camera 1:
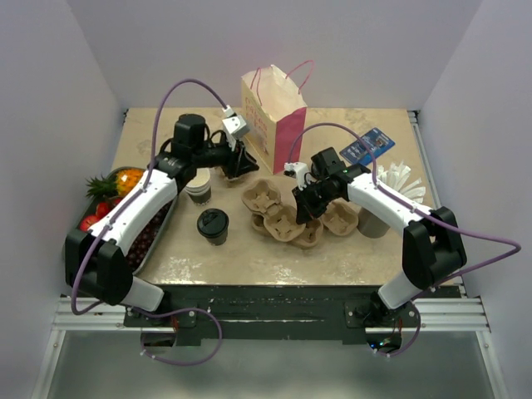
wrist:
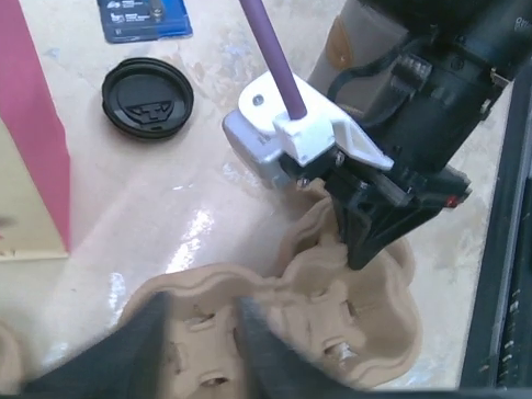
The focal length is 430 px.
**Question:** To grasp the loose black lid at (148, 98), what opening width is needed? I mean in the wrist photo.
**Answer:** Roughly 0.09m.

